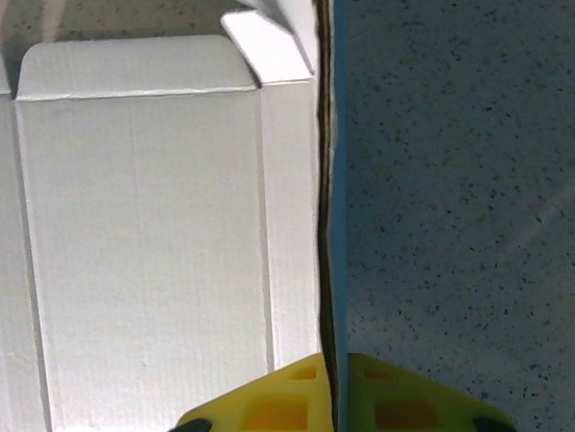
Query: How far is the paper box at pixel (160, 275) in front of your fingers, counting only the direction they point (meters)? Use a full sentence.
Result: The forward distance from the fingertips along the approach axis to the paper box at pixel (160, 275) is 0.12 m.
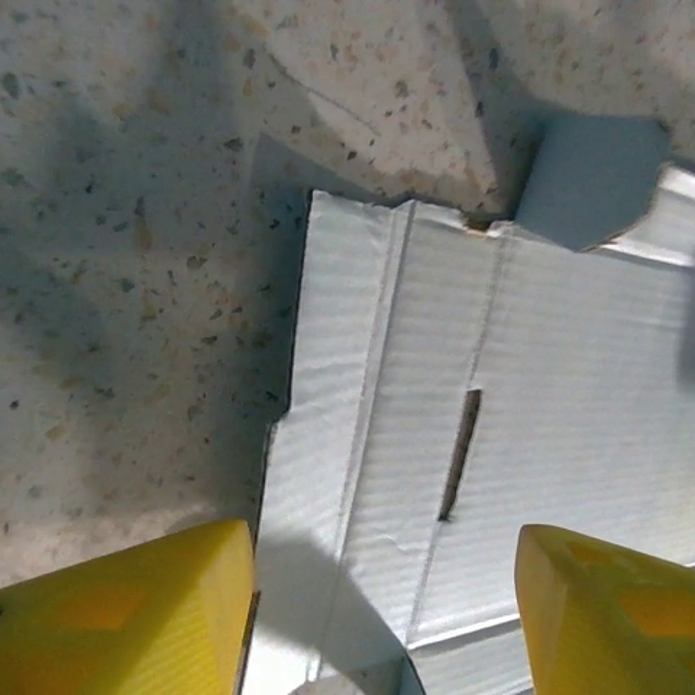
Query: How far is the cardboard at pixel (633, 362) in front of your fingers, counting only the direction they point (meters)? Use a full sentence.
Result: The forward distance from the fingertips along the approach axis to the cardboard at pixel (633, 362) is 0.10 m.
